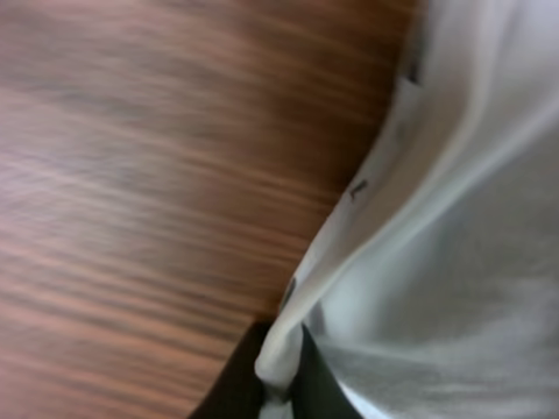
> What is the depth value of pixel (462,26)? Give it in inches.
2.4 inches
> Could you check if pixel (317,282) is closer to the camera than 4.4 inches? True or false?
true
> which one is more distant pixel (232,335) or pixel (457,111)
pixel (232,335)
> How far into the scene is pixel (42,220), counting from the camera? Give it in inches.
3.1 inches
